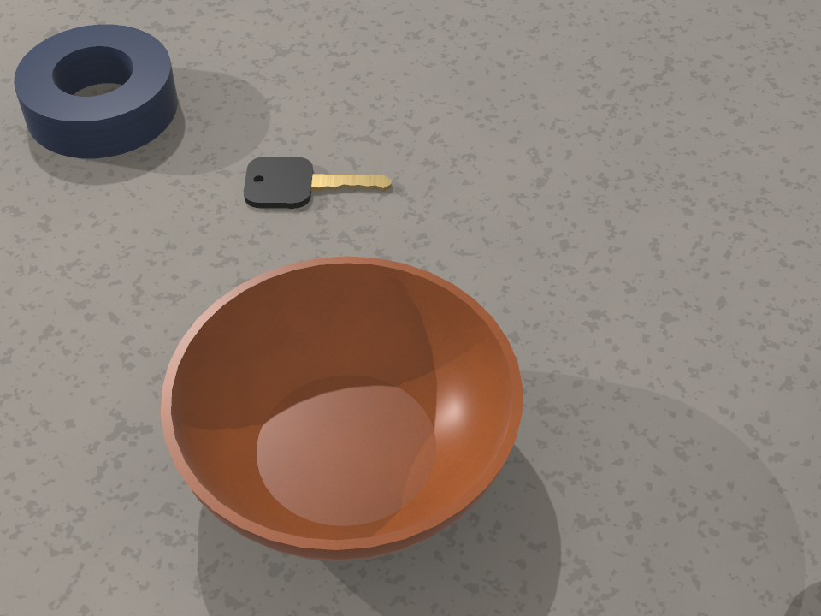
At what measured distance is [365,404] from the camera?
0.38m

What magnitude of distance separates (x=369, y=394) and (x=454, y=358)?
31mm

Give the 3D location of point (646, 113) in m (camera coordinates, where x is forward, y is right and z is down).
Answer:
(0.481, 0.097, -0.080)

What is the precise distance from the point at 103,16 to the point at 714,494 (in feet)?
1.11

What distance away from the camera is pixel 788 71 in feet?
1.64

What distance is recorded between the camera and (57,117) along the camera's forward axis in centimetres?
45.0

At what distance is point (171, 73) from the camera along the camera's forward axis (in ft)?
1.55

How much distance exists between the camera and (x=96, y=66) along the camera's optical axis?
486mm

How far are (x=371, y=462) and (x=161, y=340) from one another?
3.55 inches

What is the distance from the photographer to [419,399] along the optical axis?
15.02 inches

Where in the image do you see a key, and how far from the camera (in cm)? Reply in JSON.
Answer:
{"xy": [297, 182], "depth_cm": 45.0}

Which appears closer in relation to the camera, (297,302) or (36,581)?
(36,581)

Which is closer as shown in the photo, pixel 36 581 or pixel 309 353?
pixel 36 581

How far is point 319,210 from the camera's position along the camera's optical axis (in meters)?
0.44

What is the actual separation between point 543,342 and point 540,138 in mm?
106

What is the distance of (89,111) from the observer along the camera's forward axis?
17.79 inches

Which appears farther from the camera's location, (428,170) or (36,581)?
(428,170)

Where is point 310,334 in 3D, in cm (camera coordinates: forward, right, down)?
(38.8, -3.3, 0.9)
